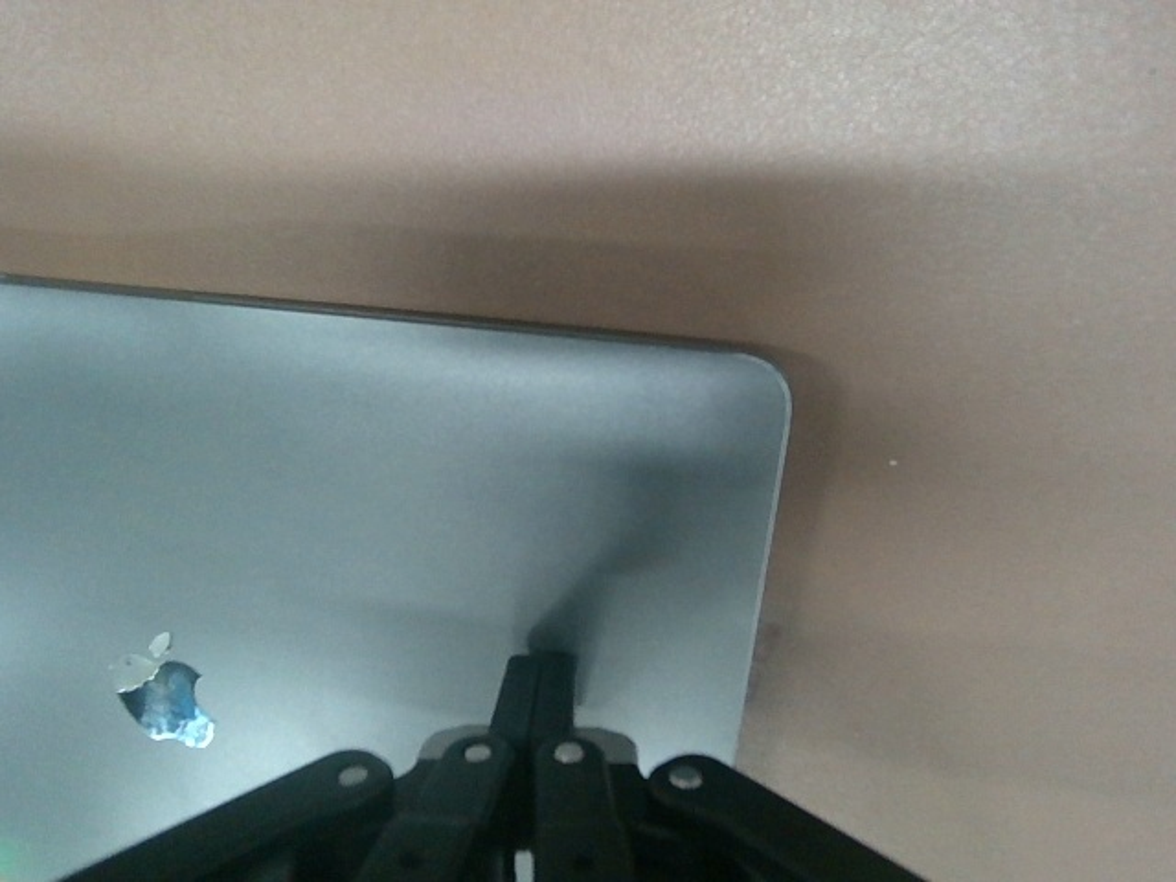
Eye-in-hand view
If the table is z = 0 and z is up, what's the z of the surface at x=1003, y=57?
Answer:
0.0 inches
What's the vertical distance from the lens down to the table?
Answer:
5.3 inches
